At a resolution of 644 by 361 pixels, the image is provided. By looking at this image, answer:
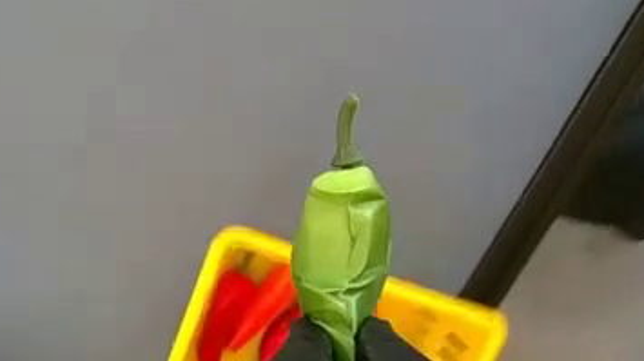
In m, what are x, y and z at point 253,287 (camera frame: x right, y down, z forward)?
(-0.028, 0.043, 0.234)

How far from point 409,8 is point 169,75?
10.0cm

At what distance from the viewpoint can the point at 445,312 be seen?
0.745 feet

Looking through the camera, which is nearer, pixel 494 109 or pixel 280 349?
pixel 280 349

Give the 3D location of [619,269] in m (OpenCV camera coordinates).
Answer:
(0.146, 0.045, 0.301)

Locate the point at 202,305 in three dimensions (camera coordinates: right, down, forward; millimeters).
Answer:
(-48, 50, 226)

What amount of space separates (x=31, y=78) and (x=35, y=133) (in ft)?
0.07

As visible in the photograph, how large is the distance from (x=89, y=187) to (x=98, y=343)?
0.08 m

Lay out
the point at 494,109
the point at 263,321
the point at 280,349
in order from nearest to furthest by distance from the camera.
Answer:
1. the point at 280,349
2. the point at 263,321
3. the point at 494,109

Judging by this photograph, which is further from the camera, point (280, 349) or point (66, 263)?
point (66, 263)

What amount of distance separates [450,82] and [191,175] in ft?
0.38

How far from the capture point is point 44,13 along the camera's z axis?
225mm

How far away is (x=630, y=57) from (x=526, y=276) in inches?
4.19

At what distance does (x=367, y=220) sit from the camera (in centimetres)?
9.3

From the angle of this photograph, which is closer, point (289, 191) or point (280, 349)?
point (280, 349)

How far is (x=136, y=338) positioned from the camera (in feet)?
0.89

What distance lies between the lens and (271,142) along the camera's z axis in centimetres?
25.4

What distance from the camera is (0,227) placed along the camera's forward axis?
24.5 centimetres

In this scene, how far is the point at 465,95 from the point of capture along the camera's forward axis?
0.26 metres

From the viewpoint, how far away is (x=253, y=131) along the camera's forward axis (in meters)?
0.25

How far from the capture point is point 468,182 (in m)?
0.28

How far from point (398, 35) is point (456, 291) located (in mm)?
125

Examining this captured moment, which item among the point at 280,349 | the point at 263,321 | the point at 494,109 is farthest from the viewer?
the point at 494,109
